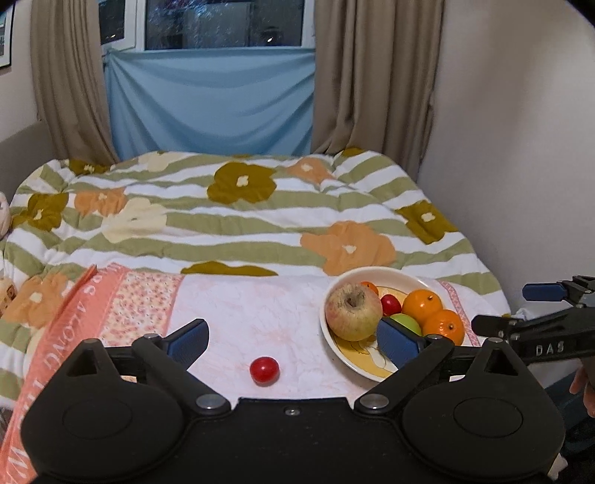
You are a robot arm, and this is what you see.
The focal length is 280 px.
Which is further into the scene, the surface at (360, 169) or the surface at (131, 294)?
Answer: the surface at (360, 169)
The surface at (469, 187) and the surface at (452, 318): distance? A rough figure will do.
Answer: approx. 41 inches
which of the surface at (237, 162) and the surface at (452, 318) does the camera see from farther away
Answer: the surface at (237, 162)
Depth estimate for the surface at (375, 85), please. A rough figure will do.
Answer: approx. 42 inches
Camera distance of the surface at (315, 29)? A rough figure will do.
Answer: approx. 38 inches
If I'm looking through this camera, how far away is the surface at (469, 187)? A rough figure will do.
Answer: approx. 41 inches
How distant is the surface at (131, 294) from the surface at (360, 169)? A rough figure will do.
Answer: approx. 42 inches
